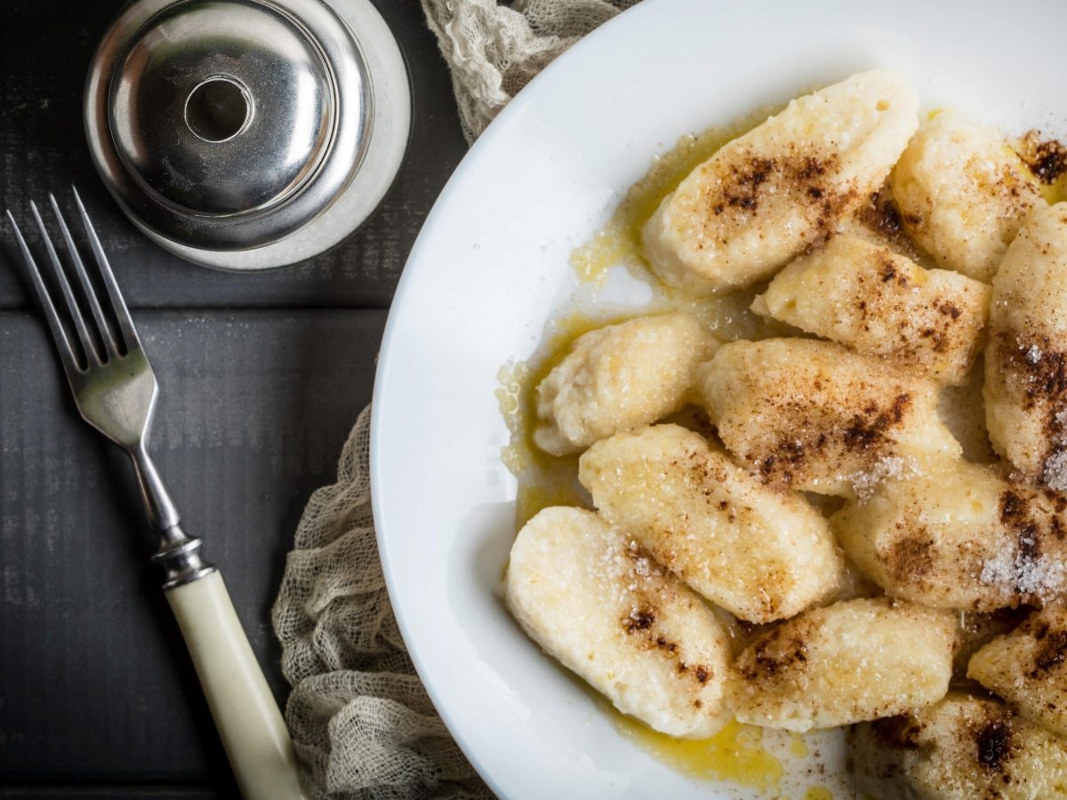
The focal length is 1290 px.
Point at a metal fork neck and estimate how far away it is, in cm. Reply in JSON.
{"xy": [167, 526], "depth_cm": 33.3}
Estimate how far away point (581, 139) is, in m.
0.32
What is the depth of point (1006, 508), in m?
0.31
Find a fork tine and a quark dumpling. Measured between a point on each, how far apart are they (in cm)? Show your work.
Fork tine: at (66, 290), depth ≈ 33.6 cm
Quark dumpling: at (780, 185), depth ≈ 31.6 cm
Difference in the image plane ≈ 18.4 cm
Depth difference = 33.6 - 31.6 = 2.0 cm
Total distance = √(difference in the image plane² + depth difference²) = √(18.4² + 2.0²) = 18.5 cm
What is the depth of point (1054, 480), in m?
0.31
